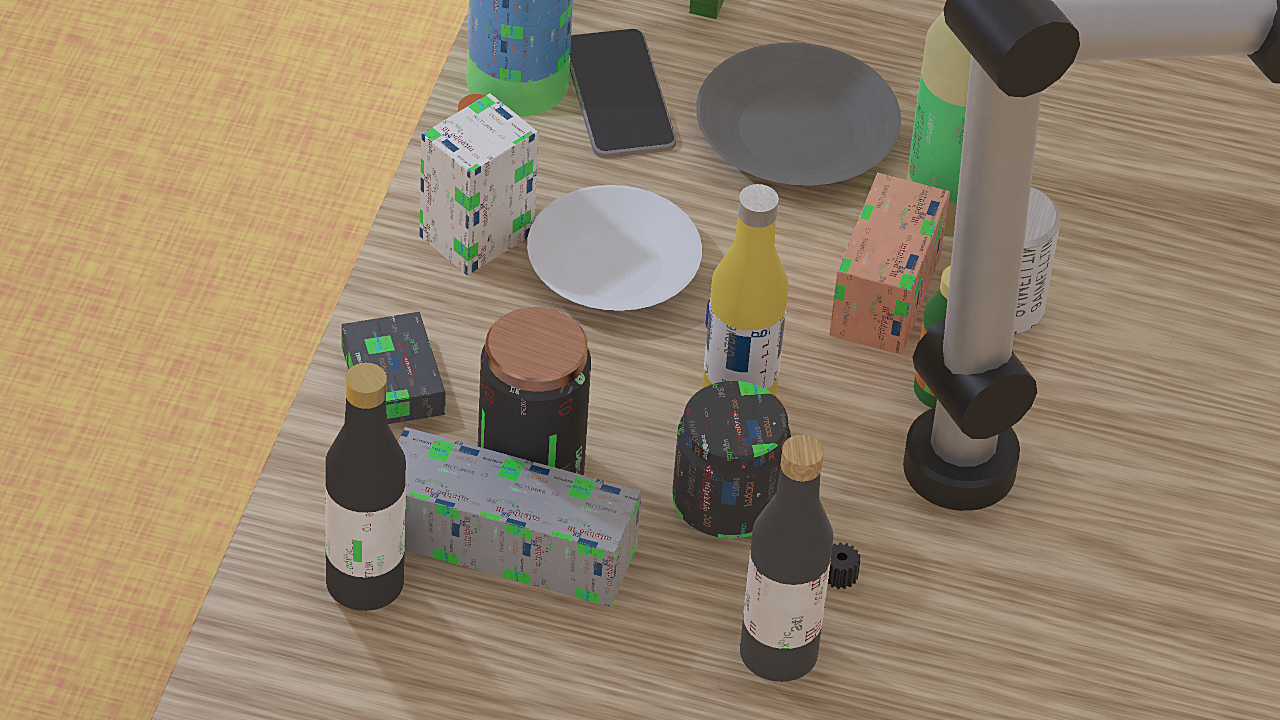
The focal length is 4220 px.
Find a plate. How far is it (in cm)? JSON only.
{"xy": [798, 113], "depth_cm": 361.6}
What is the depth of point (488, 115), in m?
3.428
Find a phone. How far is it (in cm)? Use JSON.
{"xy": [620, 94], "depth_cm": 361.4}
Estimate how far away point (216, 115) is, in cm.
457.9
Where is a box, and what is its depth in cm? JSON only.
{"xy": [889, 263], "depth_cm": 339.8}
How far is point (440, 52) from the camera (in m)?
4.665
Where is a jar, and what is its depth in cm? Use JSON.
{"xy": [728, 457], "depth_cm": 322.1}
